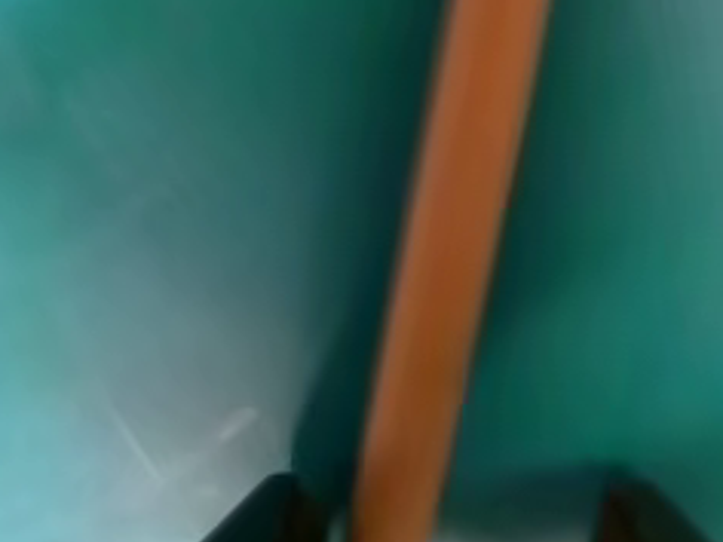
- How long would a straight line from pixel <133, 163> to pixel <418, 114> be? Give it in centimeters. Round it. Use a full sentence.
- Between pixel <133, 163> and pixel <418, 114>, the distance is 3 cm.
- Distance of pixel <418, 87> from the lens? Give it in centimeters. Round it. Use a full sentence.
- The distance from the camera to pixel <418, 87> is 9 cm.
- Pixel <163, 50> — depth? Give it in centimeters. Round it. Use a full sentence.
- The distance between the camera and pixel <163, 50> comes out to 9 cm.
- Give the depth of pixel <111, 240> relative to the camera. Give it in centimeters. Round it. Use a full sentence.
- From the viewpoint of this photo, pixel <111, 240> is 9 cm away.
